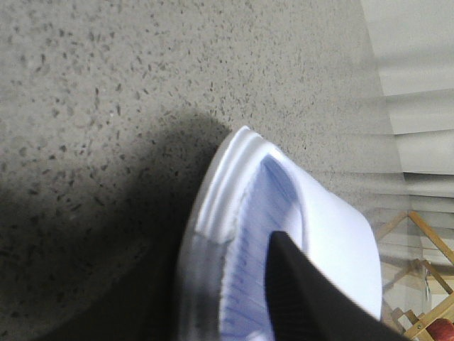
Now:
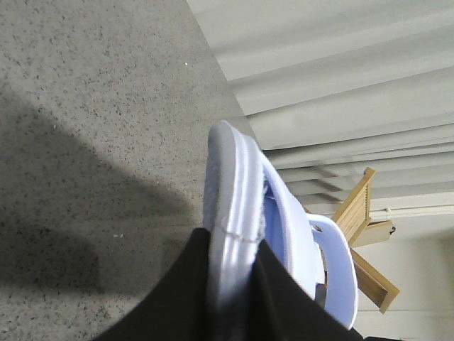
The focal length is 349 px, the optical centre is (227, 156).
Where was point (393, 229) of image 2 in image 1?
out of view
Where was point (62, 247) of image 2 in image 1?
hidden
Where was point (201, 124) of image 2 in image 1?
[360, 150]
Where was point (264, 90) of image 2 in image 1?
[427, 110]
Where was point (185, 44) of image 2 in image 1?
[357, 59]
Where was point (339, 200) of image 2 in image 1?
out of view
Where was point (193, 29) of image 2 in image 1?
[365, 41]
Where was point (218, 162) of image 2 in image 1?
moved
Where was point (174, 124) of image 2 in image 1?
[340, 153]
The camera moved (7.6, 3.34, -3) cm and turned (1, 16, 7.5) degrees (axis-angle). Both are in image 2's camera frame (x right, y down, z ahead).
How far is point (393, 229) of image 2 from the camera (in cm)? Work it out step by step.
Match in image 1: out of view, so can't triangulate
Depth ~ 151.7 cm
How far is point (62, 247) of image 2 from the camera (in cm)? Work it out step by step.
Match in image 1: hidden, so can't triangulate
Depth ~ 23.4 cm
